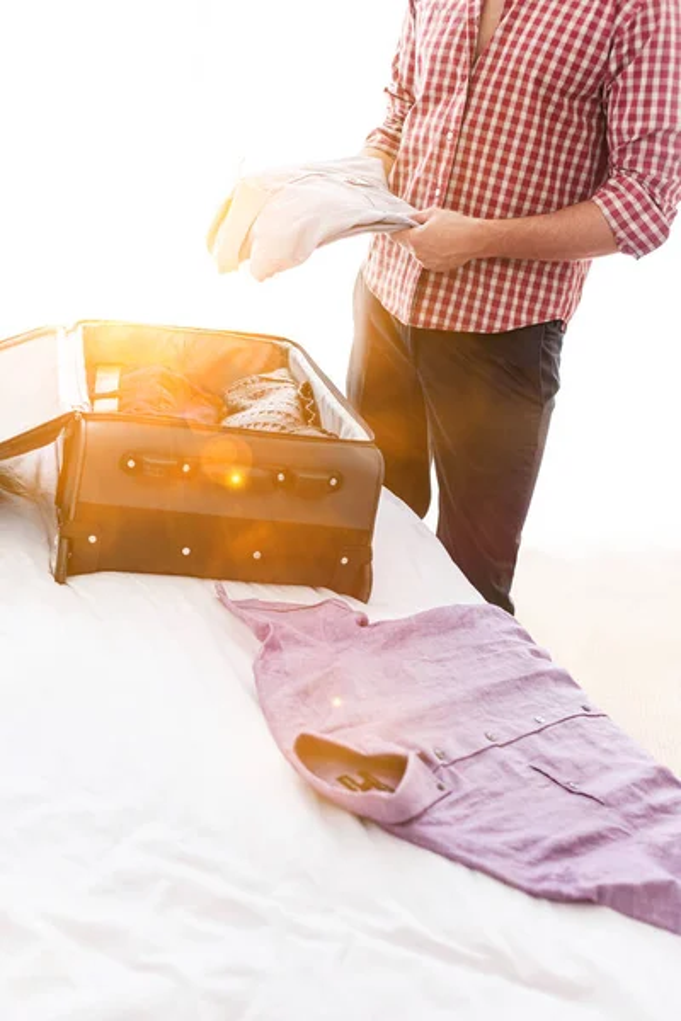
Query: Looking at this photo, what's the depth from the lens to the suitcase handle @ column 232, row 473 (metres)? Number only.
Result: 1.9
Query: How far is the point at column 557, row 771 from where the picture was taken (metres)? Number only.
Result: 1.6
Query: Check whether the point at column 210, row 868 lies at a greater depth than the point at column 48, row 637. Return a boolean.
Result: false
